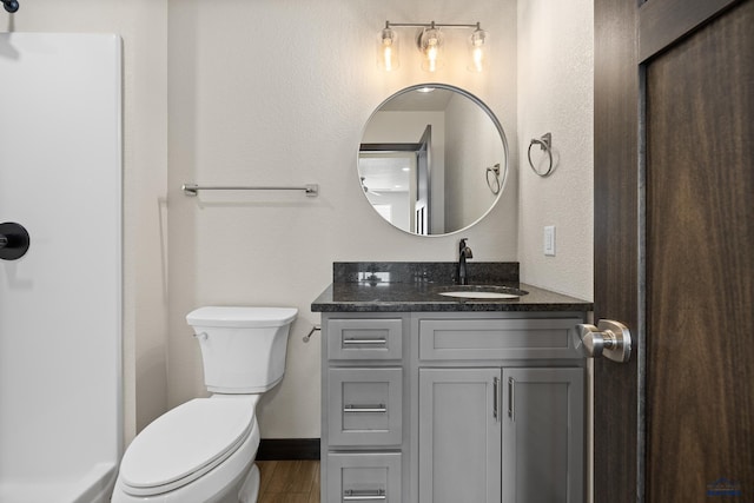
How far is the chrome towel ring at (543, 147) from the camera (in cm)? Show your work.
Edge pixels: (541, 135), (544, 177)
Real span ~ 17.0 cm
Span in the image = sqrt((544 - 541)**2 + (177 - 135)**2) = 42 px
Focal length ~ 400 px
Depth = focal length * real span / span in the image = 400 * 17.0 / 42 = 161.9 cm
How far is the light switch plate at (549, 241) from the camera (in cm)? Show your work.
Edge pixels: (549, 225), (549, 256)
Real span ~ 12.4 cm
Span in the image = 256 - 225 = 31 px
Depth = focal length * real span / span in the image = 400 * 12.4 / 31 = 160.0 cm
